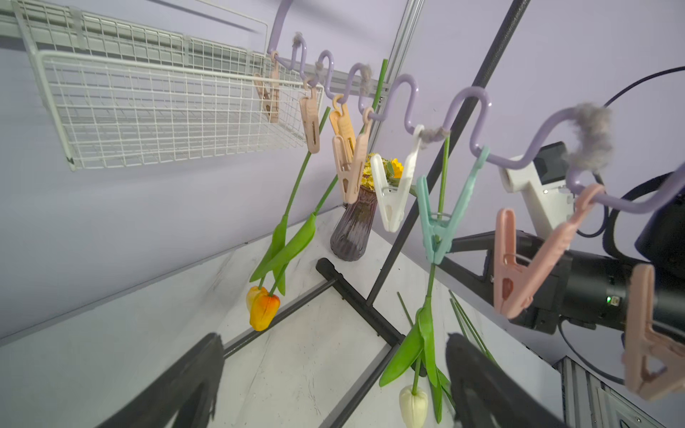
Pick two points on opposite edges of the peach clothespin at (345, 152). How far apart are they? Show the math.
Physical size ≈ 3.0 cm
Edges: (333, 151), (366, 156)
Size in the image = √((366 − 333)² + (156 − 151)²) = 33 px
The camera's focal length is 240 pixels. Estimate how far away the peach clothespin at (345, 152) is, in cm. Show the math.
Depth = focal length × physical size / size in the image = 240 × 3.0 / 33 = 21.8 cm
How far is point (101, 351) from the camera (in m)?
0.358
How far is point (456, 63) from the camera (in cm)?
60.6
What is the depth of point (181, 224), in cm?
47.7
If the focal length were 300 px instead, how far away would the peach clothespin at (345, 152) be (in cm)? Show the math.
Depth = focal length × physical size / size in the image = 300 × 3.0 / 33 = 27.3 cm
